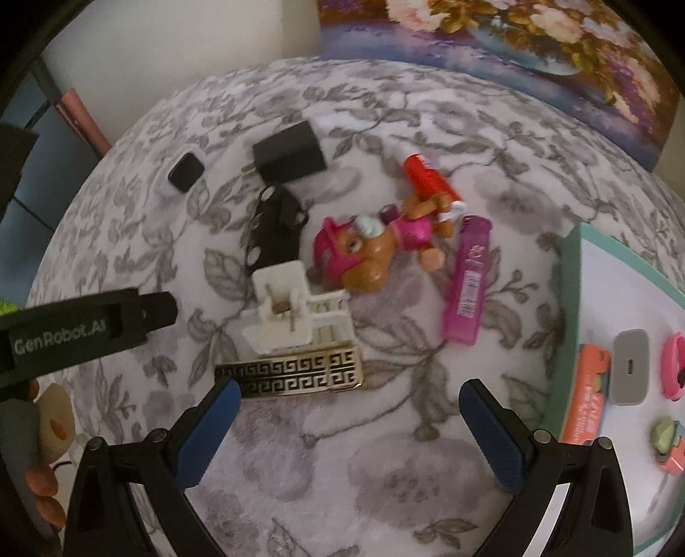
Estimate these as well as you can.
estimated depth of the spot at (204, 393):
0.138 metres.
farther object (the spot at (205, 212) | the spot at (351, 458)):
The spot at (205, 212).
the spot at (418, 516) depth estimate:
0.101 metres.
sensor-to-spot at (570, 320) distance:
0.105 metres.
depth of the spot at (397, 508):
0.105 metres.
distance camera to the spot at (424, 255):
0.116 metres.
